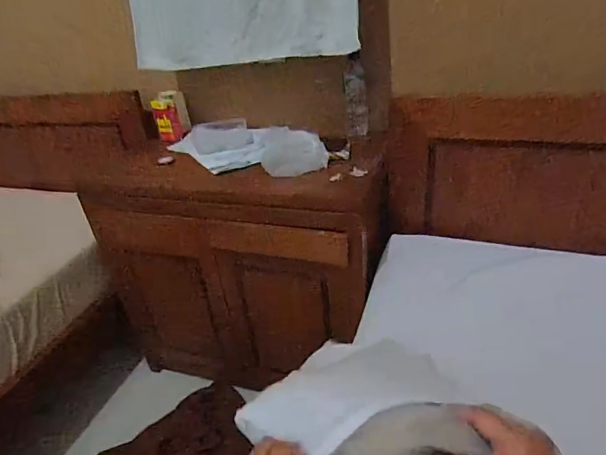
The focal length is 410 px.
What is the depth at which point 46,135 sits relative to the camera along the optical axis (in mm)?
1393

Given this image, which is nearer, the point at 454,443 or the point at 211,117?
the point at 454,443

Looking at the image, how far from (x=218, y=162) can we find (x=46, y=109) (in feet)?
2.38

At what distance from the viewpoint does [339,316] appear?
0.97 meters

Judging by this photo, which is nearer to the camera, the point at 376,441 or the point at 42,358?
the point at 376,441

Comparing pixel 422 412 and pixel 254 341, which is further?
pixel 254 341

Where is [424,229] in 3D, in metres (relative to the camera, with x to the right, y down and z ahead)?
(0.325, 0.005, 1.103)

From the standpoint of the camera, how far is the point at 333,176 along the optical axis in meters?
0.95

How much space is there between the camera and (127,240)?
121.6 centimetres

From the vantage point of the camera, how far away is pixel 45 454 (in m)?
1.18

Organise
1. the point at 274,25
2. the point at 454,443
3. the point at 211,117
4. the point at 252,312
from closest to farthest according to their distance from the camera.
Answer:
the point at 454,443
the point at 274,25
the point at 252,312
the point at 211,117

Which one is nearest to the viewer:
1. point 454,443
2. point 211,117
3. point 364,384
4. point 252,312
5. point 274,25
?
point 454,443

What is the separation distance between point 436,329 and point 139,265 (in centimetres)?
88.1

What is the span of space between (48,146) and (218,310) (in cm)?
83.3

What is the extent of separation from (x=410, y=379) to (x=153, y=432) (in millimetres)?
905

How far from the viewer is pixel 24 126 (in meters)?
1.35

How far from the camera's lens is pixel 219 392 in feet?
3.90

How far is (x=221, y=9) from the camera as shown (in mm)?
999

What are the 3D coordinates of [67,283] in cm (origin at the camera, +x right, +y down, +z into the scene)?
(-67.8, 16.2, 118.8)

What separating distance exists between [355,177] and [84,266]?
85.9 centimetres

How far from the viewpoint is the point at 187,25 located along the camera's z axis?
103.3cm

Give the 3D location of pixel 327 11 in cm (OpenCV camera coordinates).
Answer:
(5.8, -50.5, 96.9)

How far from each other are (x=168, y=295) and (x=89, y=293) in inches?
9.11
